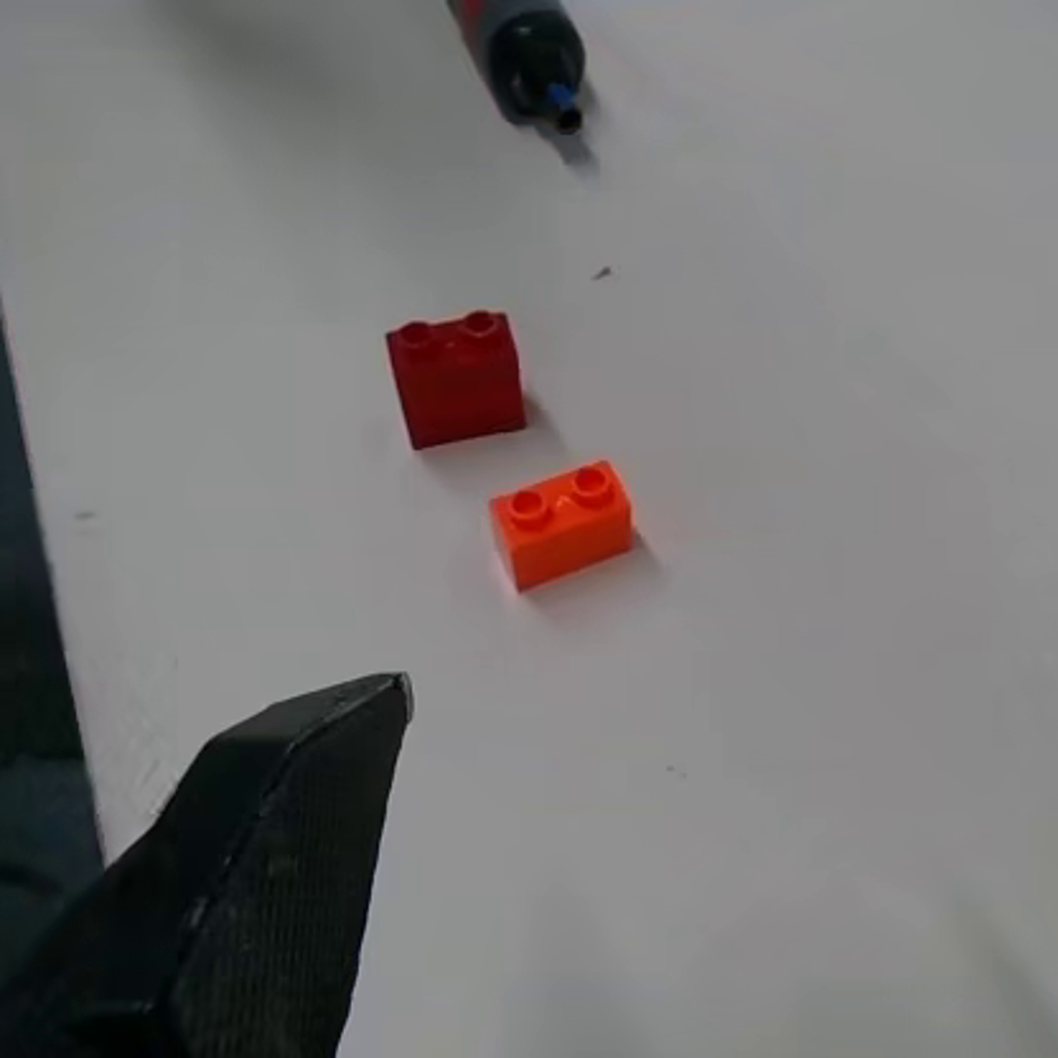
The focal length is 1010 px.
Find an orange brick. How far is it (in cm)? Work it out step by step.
Position in the image: (560, 522)
Endpoints: (503, 546), (630, 501)
Size in pixels = sqrt((630 - 503)**2 + (546 - 501)**2) = 135 px
Physical size ~ 3.2 cm
Distance from the camera = focal length * physical size / size in pixels = 1010 * 3.2 / 135 = 23.9 cm
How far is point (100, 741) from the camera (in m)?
0.222
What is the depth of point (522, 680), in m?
0.233
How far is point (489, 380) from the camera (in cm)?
25.4
